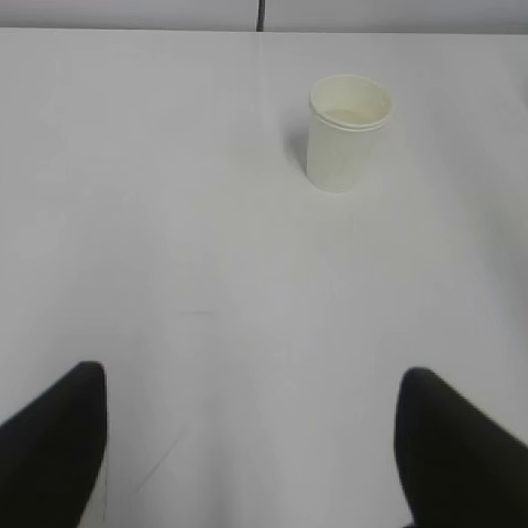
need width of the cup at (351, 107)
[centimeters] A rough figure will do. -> Roughly 6 cm.
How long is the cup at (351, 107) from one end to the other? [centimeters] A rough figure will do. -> 10 cm.
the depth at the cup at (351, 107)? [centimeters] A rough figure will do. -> Maybe 50 cm.
